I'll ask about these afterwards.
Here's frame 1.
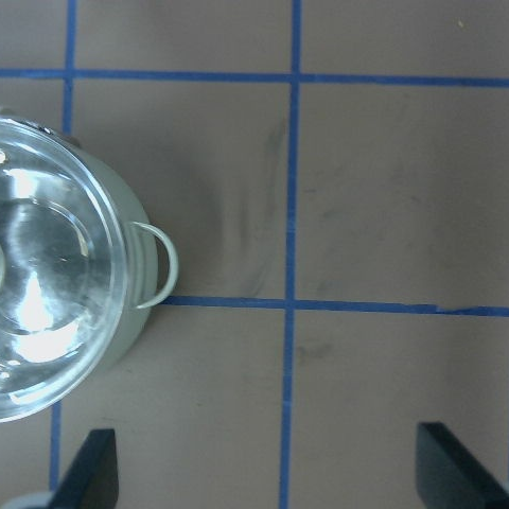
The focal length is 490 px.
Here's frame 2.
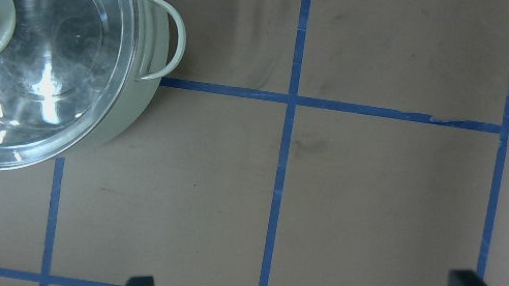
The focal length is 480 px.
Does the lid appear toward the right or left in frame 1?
Left
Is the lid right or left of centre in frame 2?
Left
